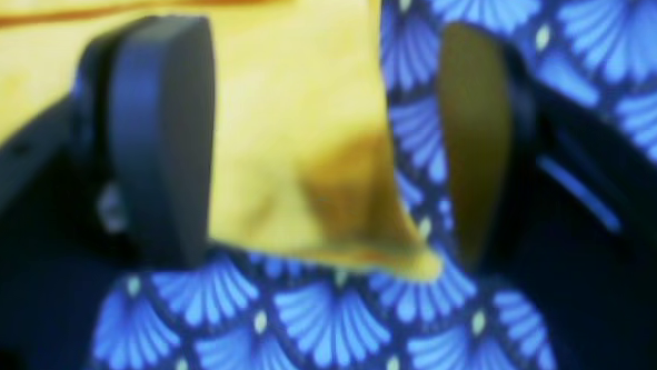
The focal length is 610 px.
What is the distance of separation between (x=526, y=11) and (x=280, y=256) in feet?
0.318

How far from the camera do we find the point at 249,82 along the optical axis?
0.533 feet

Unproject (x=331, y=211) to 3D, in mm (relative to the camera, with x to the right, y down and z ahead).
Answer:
(1, 7, 168)

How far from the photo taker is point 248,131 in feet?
0.539

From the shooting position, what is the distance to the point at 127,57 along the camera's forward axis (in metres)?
0.082

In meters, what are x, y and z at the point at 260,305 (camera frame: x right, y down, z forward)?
(-0.020, 0.034, 0.185)

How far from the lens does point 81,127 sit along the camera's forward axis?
0.082 m

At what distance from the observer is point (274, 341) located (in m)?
0.185

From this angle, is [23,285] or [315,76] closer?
[23,285]

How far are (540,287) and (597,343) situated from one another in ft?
0.043

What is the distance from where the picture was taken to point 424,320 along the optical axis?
0.586 ft

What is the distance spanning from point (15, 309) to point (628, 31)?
157 millimetres

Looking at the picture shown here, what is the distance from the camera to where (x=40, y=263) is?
0.078m

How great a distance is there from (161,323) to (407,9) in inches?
4.64

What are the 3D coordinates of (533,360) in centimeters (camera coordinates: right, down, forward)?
(5.6, 4.7, 17.5)

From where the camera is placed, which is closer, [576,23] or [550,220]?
[550,220]

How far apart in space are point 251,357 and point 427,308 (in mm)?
53

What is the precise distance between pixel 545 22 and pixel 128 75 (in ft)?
0.406

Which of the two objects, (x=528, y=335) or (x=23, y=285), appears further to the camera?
(x=528, y=335)

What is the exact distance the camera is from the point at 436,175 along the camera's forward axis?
17.4 cm

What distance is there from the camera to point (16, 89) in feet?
0.556
